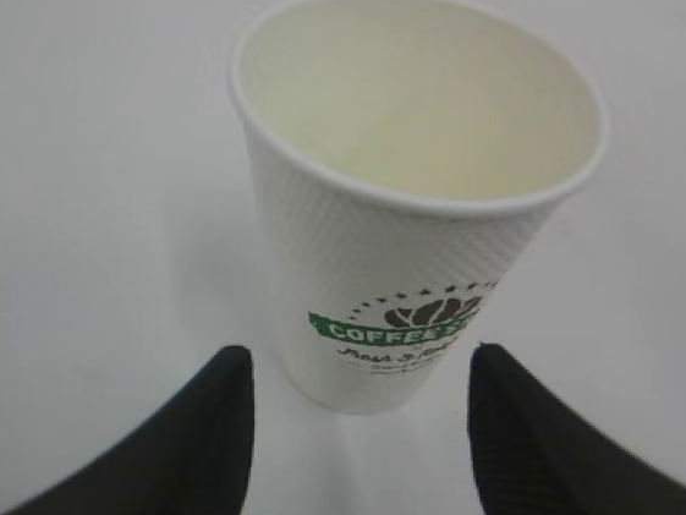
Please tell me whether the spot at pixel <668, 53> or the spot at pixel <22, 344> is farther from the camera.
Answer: spot at pixel <668, 53>
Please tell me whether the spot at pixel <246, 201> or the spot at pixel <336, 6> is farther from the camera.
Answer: spot at pixel <246, 201>
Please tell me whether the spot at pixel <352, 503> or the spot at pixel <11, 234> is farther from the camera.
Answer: spot at pixel <11, 234>
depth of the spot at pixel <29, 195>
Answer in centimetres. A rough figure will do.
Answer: 26
